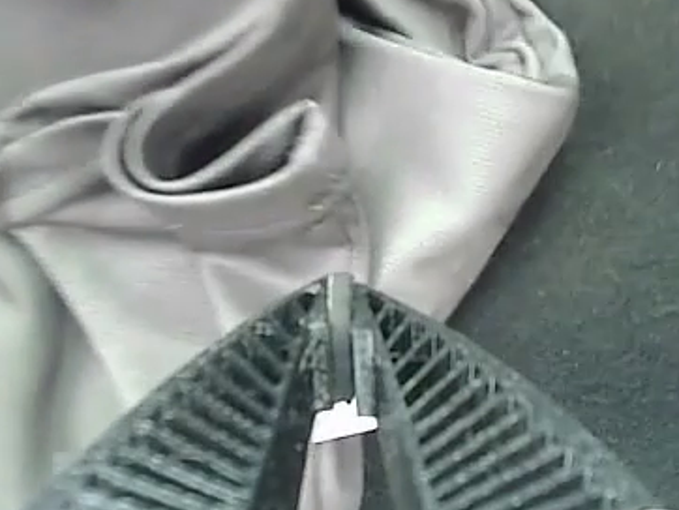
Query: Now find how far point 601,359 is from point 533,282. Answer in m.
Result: My estimate is 0.025 m.
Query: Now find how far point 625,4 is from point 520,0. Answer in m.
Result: My estimate is 0.025 m.
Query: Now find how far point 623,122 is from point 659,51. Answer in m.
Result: My estimate is 0.019 m.
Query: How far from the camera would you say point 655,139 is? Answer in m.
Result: That's 0.197 m.
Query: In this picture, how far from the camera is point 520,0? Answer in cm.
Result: It's about 18.9 cm away.
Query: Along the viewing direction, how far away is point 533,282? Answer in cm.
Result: The camera is 20.6 cm from point 533,282.
